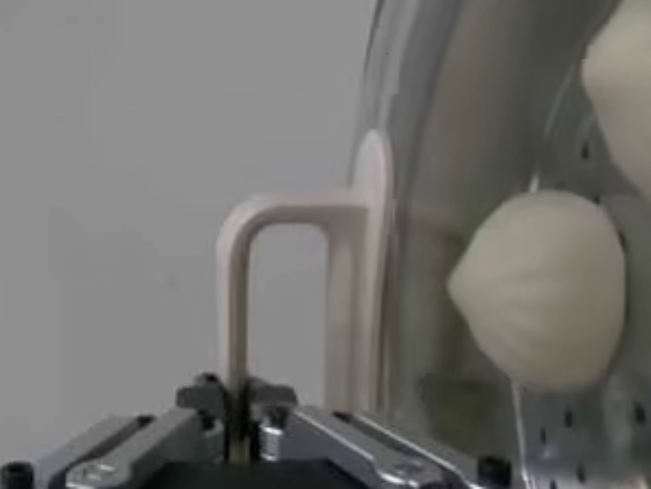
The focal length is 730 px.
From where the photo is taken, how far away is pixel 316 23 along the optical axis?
0.528 m

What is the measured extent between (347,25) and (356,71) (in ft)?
0.110

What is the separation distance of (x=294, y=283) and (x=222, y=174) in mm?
102

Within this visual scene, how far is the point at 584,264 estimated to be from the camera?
305mm

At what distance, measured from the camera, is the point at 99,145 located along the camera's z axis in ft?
1.693

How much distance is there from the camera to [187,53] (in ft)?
1.694

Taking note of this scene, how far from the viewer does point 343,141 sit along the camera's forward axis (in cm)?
54.9

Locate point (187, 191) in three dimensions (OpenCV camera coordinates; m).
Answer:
(-0.105, -0.040, 0.538)

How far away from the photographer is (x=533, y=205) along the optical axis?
31.9 cm

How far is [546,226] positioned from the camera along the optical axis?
30.9 cm

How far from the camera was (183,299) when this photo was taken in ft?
1.819

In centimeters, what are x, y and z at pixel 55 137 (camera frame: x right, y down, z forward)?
(-19.8, -7.9, 50.6)

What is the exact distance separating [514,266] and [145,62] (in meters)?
0.321

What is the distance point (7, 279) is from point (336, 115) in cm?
27.8
